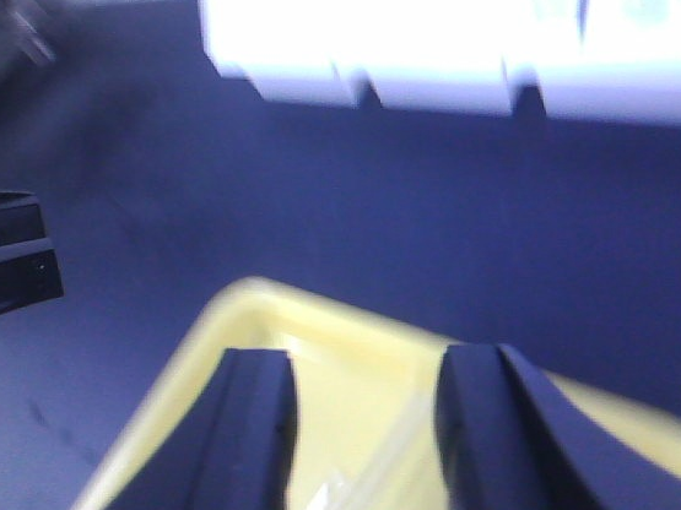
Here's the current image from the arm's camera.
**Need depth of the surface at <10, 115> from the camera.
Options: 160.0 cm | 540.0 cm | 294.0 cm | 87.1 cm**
87.1 cm

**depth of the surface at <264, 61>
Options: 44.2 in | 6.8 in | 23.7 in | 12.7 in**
23.7 in

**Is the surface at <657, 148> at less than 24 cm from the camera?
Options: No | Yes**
No

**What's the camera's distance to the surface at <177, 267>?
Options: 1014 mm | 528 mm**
528 mm

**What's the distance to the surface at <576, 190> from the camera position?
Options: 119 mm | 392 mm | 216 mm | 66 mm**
392 mm

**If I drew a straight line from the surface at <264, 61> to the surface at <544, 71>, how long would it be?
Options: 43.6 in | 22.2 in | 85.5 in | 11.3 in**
11.3 in

